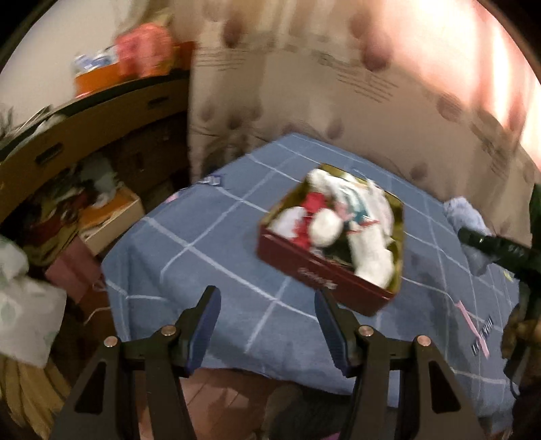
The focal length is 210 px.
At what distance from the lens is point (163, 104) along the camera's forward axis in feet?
1.938

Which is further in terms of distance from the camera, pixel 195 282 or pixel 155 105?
pixel 155 105

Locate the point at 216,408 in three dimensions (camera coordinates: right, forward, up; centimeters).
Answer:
(-17.1, 50.7, -59.6)

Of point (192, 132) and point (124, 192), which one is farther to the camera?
point (124, 192)

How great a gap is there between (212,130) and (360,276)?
682 millimetres

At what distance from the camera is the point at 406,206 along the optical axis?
0.406 metres

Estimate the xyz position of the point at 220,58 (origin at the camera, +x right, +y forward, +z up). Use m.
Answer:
(-0.139, 0.451, 0.532)

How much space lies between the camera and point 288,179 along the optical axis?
0.401 meters

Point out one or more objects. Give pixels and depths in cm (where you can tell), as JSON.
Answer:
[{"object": "white cloth", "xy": [23, 298]}, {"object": "blue checked bedspread", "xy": [209, 257], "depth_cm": 25.1}, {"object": "bed stand cardboard boxes", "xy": [101, 112]}, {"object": "red tin box", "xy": [314, 271], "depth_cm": 22.3}, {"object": "patterned curtain", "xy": [321, 95], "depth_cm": 50.4}]

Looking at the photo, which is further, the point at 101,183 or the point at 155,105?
the point at 101,183

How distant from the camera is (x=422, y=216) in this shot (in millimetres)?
391

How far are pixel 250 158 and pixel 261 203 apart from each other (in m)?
0.142

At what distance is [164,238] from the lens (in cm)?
26.0

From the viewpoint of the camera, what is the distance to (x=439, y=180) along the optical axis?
46.0cm

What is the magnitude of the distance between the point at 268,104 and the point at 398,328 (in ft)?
2.197

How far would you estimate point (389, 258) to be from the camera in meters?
0.228

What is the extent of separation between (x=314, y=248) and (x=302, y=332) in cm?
10.5

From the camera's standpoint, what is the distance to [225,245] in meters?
0.269
